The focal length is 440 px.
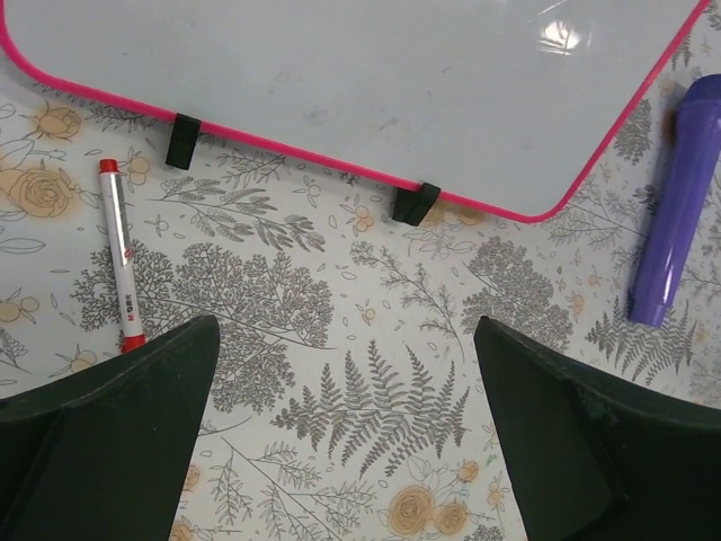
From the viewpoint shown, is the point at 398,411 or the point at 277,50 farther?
the point at 398,411

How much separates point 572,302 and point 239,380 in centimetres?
28.9

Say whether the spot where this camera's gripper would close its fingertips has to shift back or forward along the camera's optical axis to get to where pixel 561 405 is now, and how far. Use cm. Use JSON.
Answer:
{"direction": "back", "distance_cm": 5.9}

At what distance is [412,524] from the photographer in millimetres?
340

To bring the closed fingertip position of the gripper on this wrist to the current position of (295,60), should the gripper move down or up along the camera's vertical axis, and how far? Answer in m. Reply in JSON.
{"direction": "up", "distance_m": 0.130}

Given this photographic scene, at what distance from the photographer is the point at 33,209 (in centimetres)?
23.8

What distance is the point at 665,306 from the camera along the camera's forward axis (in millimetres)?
390

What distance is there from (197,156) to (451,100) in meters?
0.155

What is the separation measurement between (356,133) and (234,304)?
129mm

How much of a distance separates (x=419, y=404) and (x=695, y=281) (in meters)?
0.335

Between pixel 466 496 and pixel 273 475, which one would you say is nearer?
pixel 273 475

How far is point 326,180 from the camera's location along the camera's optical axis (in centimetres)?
29.7

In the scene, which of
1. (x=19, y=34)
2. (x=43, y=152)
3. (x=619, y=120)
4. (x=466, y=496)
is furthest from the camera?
(x=466, y=496)

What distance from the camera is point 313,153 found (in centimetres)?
26.2

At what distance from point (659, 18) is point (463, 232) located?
17.1cm

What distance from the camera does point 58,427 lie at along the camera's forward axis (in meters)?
0.069

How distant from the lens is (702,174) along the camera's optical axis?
0.387 m

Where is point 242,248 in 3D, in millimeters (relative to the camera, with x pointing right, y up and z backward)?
(-69, 16, -280)

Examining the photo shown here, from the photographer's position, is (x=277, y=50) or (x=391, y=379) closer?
(x=277, y=50)

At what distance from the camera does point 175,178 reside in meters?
0.263

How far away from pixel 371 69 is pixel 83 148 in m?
0.166

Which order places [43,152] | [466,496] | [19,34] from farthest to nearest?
1. [466,496]
2. [43,152]
3. [19,34]

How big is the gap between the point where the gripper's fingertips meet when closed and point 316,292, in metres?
0.152

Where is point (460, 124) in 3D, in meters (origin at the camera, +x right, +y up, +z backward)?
(0.066, 0.091, -0.268)

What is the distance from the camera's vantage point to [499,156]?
0.286 meters

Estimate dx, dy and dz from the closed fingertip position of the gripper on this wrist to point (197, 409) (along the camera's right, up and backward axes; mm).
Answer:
(-45, -22, 18)

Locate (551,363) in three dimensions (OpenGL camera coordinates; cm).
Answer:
(4.6, -2.0, -10.1)
